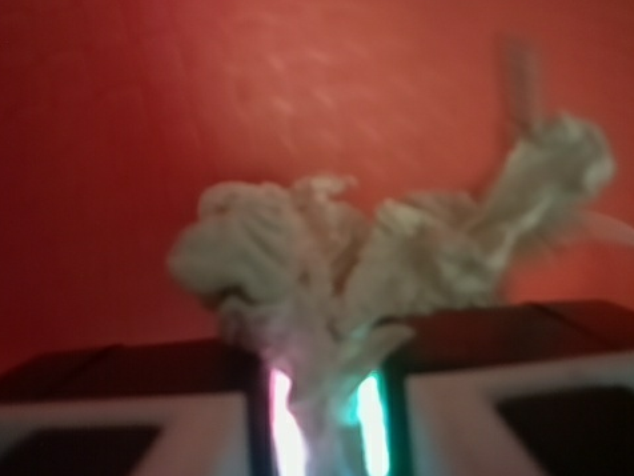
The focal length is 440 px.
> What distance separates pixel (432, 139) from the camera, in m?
0.091 m or so.
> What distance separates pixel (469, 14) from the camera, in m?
0.085 m or so.
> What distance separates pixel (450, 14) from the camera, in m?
0.084 m or so.
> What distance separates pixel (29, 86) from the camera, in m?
0.078 m or so.
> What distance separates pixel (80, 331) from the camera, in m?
0.090 m or so.
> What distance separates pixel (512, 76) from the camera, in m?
0.090 m or so.
